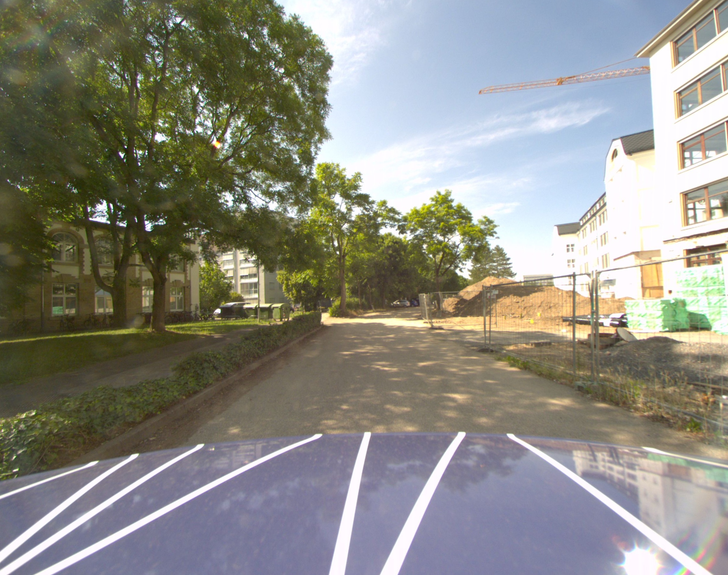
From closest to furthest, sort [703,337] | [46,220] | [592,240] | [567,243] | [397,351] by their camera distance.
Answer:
1. [46,220]
2. [397,351]
3. [703,337]
4. [592,240]
5. [567,243]

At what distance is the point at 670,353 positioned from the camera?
5874mm

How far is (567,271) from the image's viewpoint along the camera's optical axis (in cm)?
7000

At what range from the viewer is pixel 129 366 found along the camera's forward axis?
7.30 metres

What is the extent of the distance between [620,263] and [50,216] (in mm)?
48831

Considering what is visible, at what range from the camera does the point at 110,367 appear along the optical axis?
724 cm

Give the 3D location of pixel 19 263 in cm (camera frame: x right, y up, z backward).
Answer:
(-1144, 78, -949)

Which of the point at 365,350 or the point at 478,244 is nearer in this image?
the point at 365,350

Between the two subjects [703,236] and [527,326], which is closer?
[527,326]

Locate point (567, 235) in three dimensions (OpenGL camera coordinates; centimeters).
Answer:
(5178, 1321, -7029)

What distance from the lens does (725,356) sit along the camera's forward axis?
16.8 feet

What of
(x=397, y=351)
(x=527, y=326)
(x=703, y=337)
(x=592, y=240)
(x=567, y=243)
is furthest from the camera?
(x=567, y=243)

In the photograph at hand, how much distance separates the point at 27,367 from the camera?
7.19 m

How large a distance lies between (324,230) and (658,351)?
20.1m

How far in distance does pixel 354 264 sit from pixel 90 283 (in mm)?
20179

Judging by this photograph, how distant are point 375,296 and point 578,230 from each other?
56175mm

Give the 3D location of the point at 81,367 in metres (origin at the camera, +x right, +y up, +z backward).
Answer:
(-7.14, -2.04, -7.13)

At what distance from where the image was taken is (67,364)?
754 centimetres

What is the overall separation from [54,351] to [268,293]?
4537 cm

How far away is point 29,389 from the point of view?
5.59 m

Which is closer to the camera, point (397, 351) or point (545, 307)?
point (397, 351)

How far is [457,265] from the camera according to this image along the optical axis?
27.7 meters

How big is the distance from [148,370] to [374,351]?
20.4 feet
